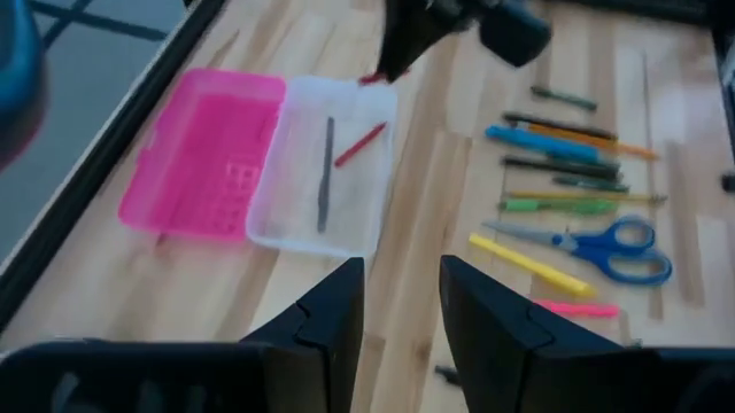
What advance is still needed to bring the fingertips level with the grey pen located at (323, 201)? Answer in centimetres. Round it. 30 centimetres
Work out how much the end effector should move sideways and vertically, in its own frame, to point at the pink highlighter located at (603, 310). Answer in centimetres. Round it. right: 22 centimetres, down: 16 centimetres
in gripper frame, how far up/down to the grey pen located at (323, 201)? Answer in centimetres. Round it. down: 8 centimetres
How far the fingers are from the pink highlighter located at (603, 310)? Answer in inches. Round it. 14 inches
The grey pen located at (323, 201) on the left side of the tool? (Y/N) Y
